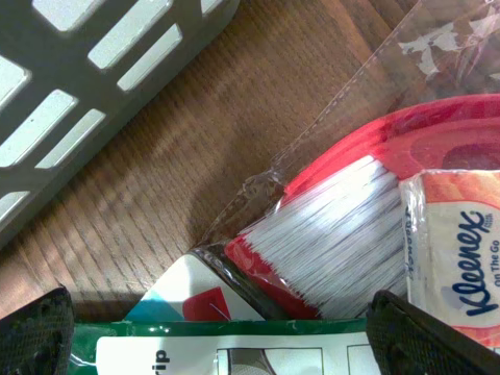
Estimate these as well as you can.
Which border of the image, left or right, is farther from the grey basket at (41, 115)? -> Right
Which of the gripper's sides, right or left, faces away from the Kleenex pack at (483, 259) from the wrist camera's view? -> Left
